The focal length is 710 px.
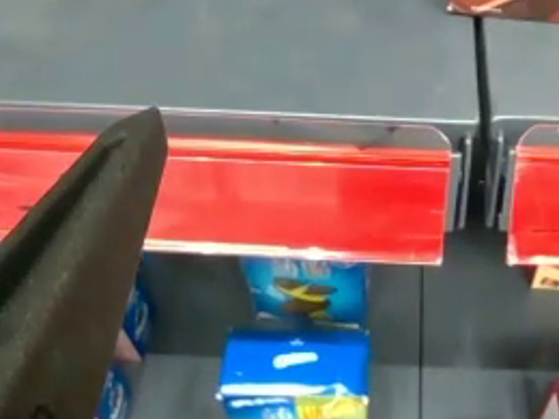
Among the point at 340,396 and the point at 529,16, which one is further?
the point at 340,396

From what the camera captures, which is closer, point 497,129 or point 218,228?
point 497,129

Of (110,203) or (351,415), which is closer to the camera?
(110,203)

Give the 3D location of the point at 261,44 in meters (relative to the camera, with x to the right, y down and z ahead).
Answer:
(-0.006, -0.057, 0.242)

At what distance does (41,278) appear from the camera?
92 millimetres

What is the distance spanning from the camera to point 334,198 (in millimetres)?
223

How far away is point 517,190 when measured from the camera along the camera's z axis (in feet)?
0.69

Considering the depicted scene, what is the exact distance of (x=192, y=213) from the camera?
0.24 meters

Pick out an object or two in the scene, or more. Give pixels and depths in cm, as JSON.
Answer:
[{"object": "red price rail", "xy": [287, 172], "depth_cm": 22.1}]

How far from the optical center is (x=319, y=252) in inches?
9.30

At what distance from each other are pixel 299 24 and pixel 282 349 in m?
0.28

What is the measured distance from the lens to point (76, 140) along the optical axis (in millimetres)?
231

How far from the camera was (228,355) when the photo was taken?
1.570 feet

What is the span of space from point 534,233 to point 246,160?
9.3cm

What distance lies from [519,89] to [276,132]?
0.08 m

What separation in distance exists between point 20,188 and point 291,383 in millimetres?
269

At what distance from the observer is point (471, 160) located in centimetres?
21.5

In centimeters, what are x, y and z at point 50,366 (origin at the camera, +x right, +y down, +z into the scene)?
(-2.6, 1.8, 8.7)
